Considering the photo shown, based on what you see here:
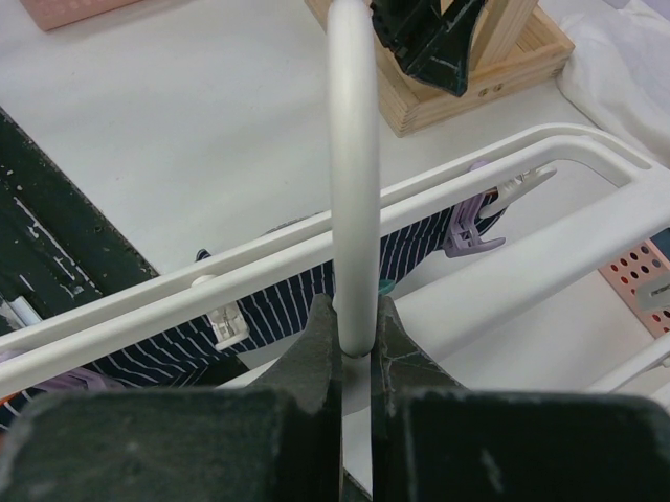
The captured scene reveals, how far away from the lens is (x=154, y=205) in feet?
1.49

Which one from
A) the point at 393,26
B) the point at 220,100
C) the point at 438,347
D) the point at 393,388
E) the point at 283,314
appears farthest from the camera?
the point at 220,100

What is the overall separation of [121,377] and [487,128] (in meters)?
0.46

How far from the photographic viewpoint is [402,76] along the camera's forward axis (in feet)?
1.69

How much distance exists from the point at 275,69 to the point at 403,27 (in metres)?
0.21

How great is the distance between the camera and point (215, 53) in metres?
0.54

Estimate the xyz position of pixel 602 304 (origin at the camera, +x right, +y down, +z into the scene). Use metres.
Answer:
(0.270, 0.054, 0.438)

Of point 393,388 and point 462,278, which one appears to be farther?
point 462,278

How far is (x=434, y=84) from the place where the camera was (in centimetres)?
41.3

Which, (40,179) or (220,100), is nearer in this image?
(40,179)

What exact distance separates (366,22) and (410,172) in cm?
41.9

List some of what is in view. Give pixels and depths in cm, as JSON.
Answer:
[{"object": "lilac clip", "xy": [471, 225], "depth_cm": 25.9}, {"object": "white clip", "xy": [227, 326], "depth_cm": 18.5}]

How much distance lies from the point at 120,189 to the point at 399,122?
0.29m

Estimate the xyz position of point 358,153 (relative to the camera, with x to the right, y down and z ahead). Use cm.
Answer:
(0.4, -1.6, 7.6)

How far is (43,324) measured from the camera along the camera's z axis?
16.5 centimetres

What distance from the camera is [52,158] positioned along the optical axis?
46.9cm

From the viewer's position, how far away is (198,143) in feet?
1.59

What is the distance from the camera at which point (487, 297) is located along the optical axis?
0.16 m
